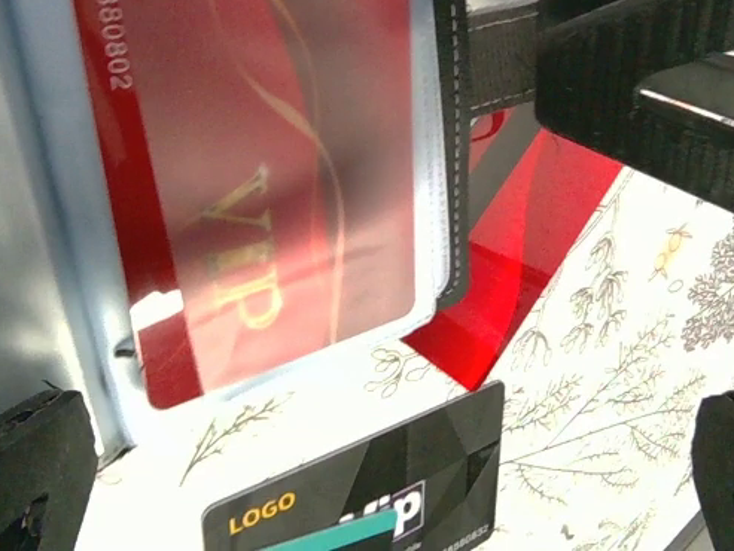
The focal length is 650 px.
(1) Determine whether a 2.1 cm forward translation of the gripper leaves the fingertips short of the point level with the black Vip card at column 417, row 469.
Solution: yes
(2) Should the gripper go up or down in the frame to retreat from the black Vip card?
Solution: up
